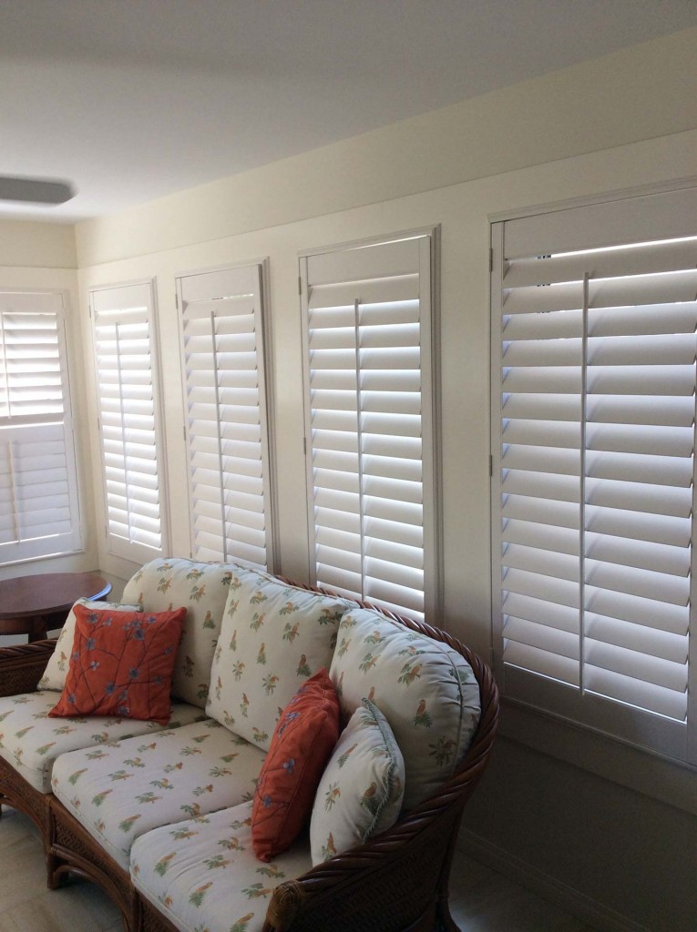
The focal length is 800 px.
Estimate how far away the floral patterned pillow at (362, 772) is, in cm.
178.7
